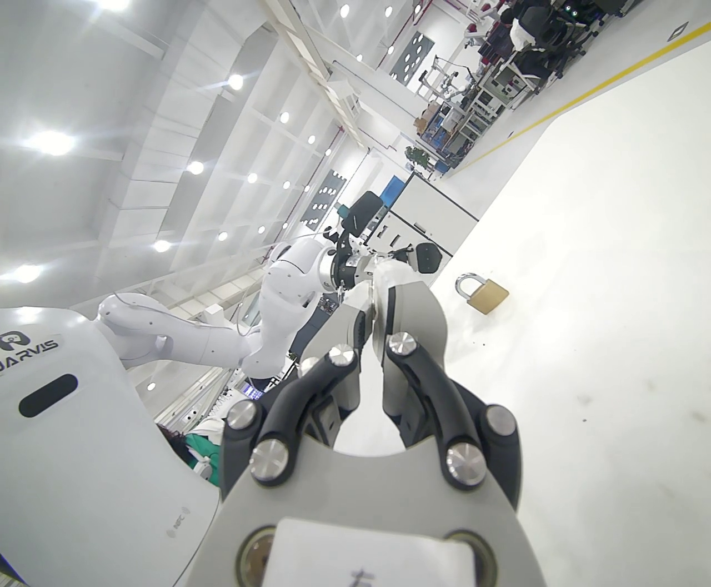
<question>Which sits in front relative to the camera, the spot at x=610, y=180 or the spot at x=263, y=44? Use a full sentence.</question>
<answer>Looking at the spot at x=610, y=180 and the spot at x=263, y=44, the camera sits closer to the spot at x=610, y=180.</answer>
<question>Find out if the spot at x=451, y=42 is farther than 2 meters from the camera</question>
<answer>yep</answer>
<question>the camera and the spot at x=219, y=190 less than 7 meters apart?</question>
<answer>yep</answer>
